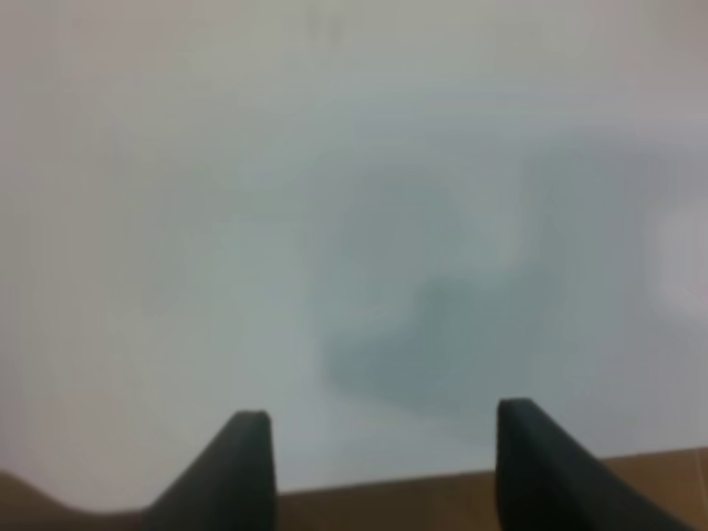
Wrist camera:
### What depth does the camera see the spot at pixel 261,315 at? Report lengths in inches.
Around 12.3 inches.

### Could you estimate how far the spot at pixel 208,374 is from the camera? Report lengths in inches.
Around 12.0 inches.

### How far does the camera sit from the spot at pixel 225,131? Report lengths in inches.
Around 13.0 inches.

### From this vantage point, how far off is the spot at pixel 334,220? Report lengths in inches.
Around 12.6 inches.

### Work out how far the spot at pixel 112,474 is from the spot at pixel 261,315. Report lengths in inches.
Around 3.7 inches.

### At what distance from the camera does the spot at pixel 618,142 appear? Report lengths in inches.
Around 12.9 inches.

